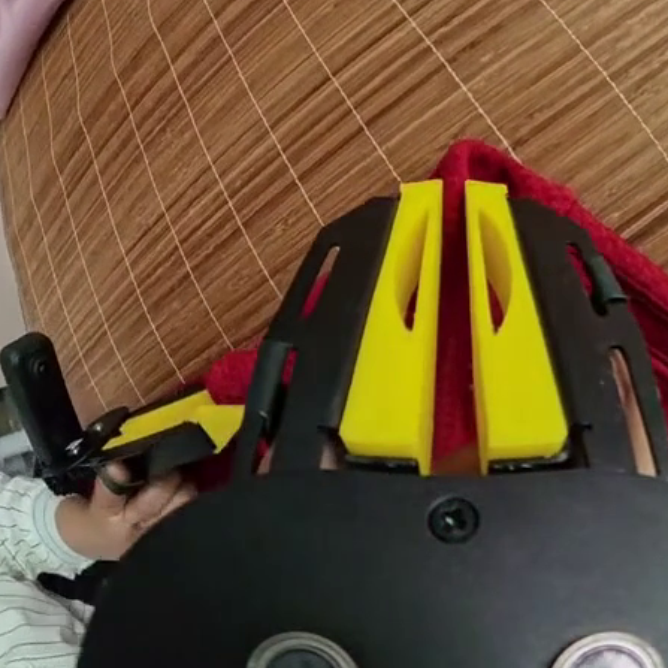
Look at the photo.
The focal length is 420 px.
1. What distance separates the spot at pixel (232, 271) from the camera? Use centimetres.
30.3 cm
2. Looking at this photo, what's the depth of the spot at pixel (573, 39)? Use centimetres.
15.8 cm
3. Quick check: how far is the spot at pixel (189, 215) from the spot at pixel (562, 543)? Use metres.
0.321 m
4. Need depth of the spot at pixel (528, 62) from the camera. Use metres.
0.174 m
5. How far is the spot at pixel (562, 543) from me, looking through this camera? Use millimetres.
47 mm
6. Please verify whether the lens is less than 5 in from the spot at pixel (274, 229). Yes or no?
No
